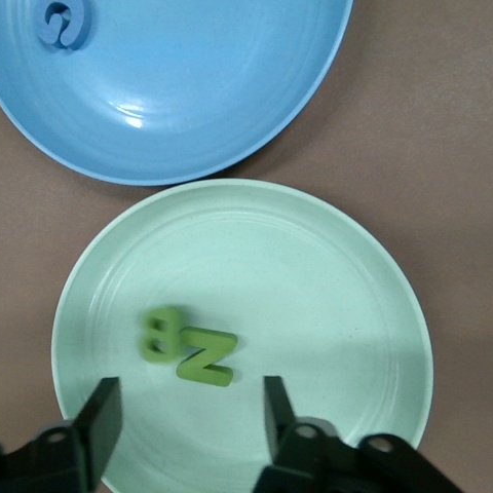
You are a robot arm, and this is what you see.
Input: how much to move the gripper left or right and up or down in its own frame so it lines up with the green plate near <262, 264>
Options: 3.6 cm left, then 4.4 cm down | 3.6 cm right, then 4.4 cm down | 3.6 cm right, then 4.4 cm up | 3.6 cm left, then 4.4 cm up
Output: 3.6 cm right, then 4.4 cm up
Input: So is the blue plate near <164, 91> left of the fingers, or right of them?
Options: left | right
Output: left
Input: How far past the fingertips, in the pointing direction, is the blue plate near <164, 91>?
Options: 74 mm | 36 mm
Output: 74 mm
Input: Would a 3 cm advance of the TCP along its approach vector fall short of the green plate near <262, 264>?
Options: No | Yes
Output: Yes
